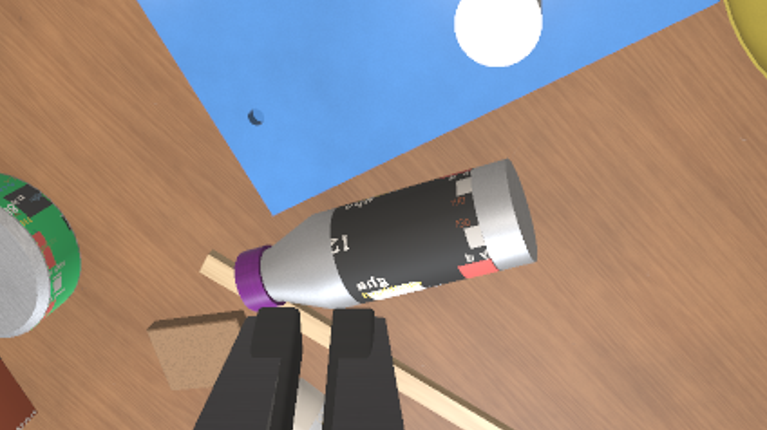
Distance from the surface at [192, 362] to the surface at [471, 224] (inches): 7.5
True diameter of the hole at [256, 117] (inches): 0.3
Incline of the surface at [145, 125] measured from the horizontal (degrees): 0
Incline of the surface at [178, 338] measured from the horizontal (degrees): 0
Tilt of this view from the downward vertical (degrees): 27
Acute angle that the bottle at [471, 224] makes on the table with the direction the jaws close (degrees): 22
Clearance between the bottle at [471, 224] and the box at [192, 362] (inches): 1.1
